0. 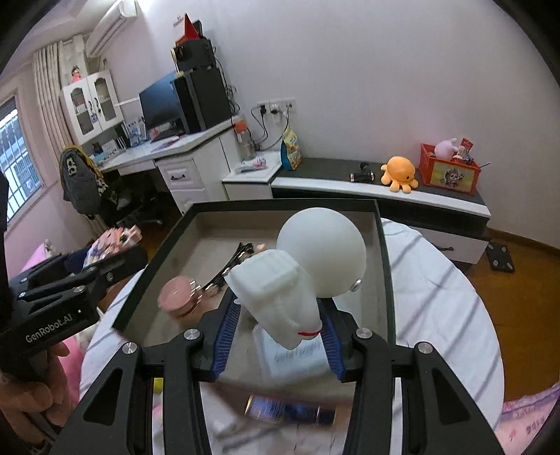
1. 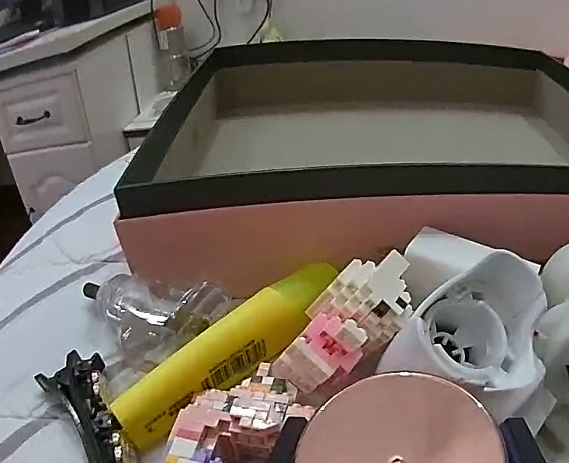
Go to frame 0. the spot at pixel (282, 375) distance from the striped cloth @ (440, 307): 7 inches.
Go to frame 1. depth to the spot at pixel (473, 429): 4 inches.
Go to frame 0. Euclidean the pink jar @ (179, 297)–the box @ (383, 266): 8 inches.
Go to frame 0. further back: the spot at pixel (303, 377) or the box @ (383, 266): The box @ (383, 266).
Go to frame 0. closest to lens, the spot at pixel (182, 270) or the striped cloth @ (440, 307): The striped cloth @ (440, 307).
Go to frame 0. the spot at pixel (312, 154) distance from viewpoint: 50 inches.
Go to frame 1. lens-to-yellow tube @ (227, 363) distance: 6 inches.
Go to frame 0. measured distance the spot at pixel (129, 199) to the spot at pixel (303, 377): 73 inches.
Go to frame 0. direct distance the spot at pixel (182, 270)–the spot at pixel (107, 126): 91 inches.
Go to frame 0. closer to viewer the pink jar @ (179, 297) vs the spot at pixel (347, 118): The pink jar @ (179, 297).
